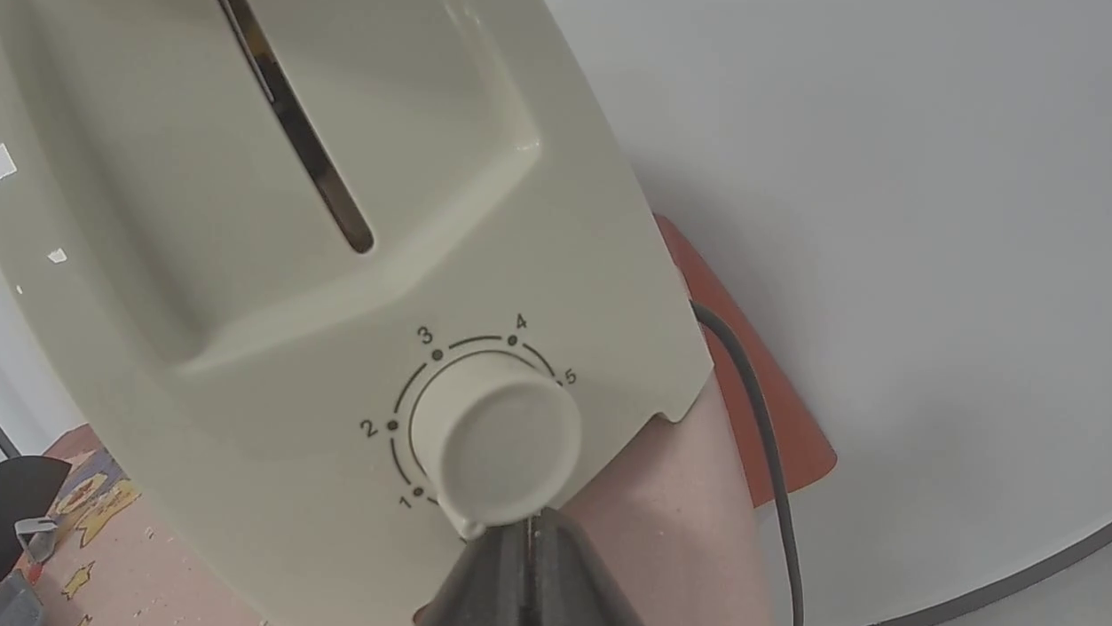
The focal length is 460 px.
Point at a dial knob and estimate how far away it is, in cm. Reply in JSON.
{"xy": [496, 445], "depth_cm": 7.7}
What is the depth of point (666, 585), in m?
0.082
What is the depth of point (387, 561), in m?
0.084
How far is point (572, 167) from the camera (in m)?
0.099
